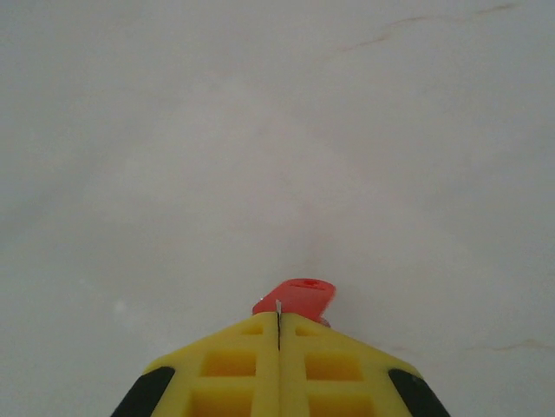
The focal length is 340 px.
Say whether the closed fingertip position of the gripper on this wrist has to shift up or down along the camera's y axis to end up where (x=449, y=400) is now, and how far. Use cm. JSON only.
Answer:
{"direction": "down", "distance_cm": 5.5}

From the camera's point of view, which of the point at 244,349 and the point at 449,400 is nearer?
the point at 244,349

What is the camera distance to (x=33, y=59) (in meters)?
0.193

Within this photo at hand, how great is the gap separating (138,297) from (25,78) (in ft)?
0.461

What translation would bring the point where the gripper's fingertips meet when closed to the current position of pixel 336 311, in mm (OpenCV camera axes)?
(28, 16, 70)

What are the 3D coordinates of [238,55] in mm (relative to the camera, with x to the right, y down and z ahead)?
(-20, -82, 182)

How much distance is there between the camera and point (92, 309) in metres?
0.175

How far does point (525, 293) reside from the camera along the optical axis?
0.158 m

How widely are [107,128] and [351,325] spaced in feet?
0.537

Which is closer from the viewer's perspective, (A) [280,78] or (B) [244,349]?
(B) [244,349]

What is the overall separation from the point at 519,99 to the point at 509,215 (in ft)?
0.191

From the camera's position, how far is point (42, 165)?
185 mm

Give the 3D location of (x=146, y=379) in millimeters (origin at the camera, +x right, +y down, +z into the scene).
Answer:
(-23, 30, 60)

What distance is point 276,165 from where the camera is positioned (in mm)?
174

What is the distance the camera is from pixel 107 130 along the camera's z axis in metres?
0.184

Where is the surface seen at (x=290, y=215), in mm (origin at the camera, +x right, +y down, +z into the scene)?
(7, 4, 171)

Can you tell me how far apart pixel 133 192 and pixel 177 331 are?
75 millimetres

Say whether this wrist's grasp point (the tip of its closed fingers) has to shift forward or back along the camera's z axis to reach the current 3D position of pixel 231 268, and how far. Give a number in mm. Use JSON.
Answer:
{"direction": "forward", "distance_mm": 77}

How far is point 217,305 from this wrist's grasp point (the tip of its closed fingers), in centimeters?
8.3

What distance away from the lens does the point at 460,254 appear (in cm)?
16.2

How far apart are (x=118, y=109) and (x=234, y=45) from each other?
2.83 inches

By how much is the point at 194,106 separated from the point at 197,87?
0.42 inches

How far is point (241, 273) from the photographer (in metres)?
0.170

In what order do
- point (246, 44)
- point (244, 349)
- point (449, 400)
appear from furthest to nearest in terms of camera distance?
point (246, 44) → point (449, 400) → point (244, 349)

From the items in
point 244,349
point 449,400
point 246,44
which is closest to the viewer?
point 244,349

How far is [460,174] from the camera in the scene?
0.166 m
